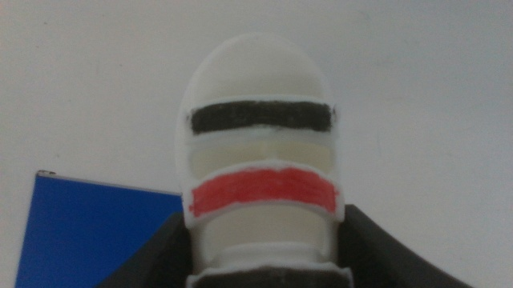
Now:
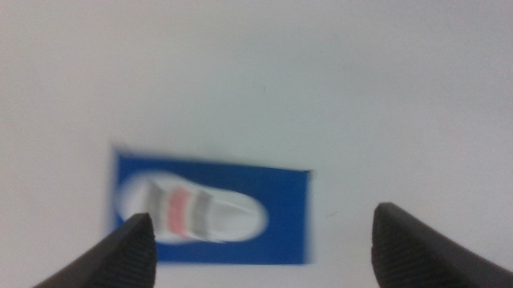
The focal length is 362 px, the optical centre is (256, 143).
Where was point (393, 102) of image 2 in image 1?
[456, 109]
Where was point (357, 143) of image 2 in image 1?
[397, 169]
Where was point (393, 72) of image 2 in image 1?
[459, 65]
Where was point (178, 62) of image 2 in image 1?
[139, 46]
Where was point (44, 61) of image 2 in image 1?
out of view
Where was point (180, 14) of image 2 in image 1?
out of view
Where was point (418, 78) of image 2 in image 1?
[495, 74]
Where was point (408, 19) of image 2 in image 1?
out of view
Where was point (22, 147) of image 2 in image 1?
out of view
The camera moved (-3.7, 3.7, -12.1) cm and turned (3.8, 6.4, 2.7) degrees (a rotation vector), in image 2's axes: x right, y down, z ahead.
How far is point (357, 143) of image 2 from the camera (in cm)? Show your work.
Same point in image 1: (397, 169)
Lens distortion: small
Corrected for the turn = (397, 169) rotated by (-3.8, -6.4, -2.7) degrees = (354, 186)
Shift in y = 186 - 143 = 43 px
Pixels from centre = 186 - 143 = 43 px
Depth = (focal length * move down - pixels from centre * move ahead) / shift = (362 * 3.7 - 43 * (-12.1)) / 43 = (1339.4 - (-520.3)) / 43 = 1859.7 / 43 = 43.2 cm
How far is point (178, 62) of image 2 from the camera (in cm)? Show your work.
Same point in image 1: (139, 46)
Lens distortion: small
Corrected for the turn = (139, 46) rotated by (-3.8, -6.4, -2.7) degrees = (91, 74)
Shift in x = 91 - 178 = -87 px
Pixels from centre = 91 - 256 = -165 px
Depth = (focal length * move right - pixels from centre * move ahead) / shift = (362 * (-3.7) - (-165) * (-12.1)) / (-87) = (-1339.4 - 1996.5) / (-87) = -3335.9 / (-87) = 38.3 cm
